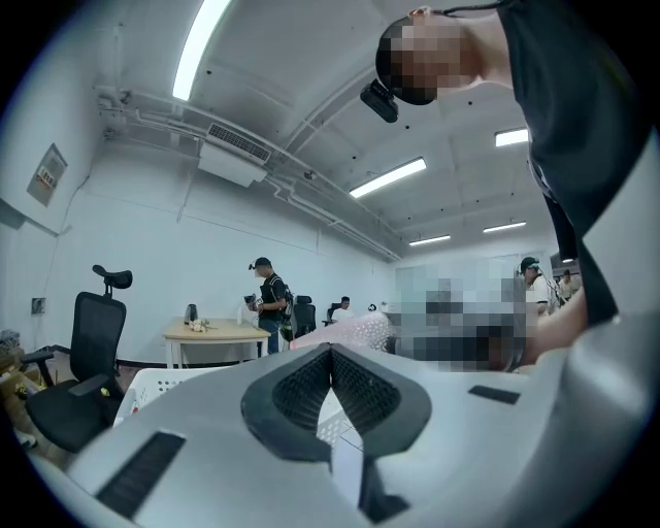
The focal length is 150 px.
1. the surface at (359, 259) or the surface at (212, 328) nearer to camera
surface at (212, 328)
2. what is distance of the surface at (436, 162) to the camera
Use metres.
2.27
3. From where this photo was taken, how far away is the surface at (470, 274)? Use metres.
3.68
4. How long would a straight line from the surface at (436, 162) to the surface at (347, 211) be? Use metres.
2.28
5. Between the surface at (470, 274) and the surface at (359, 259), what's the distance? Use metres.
3.46
